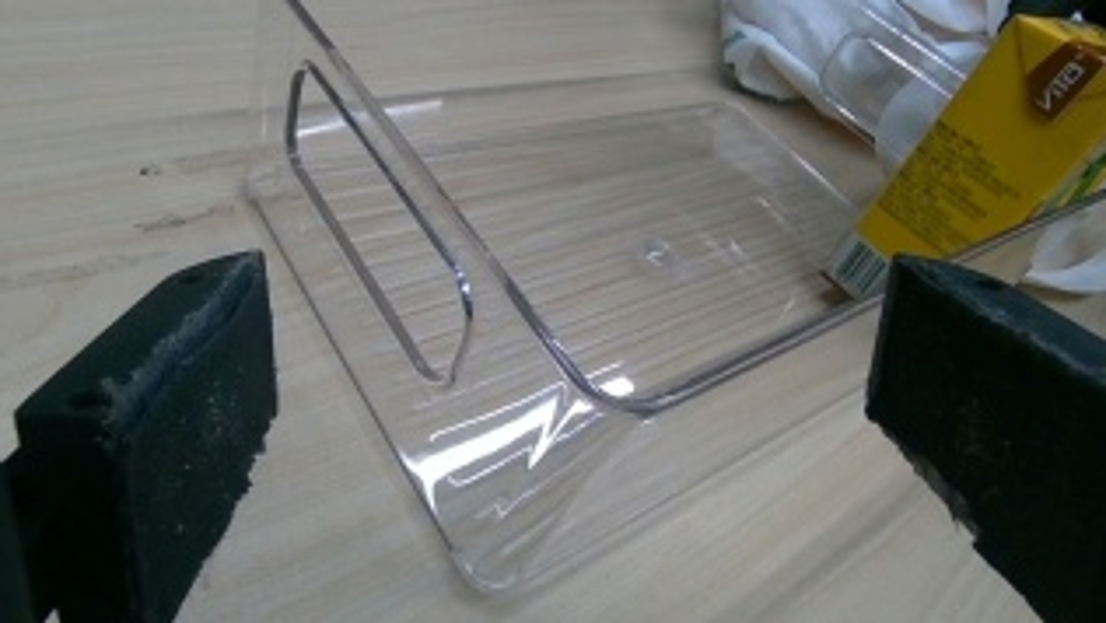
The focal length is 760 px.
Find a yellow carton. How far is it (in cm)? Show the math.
Pixel: (1016, 148)
Edge pixels: (935, 124), (1047, 208)
Span in the image = sqrt((1047 - 935)^2 + (208 - 124)^2) = 140 px
True span ≈ 4.1 cm
Depth = focal length * true span / span in the image = 760 * 4.1 / 140 = 22.3 cm
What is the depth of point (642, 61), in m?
0.401
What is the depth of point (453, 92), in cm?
32.3
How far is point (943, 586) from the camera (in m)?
0.211
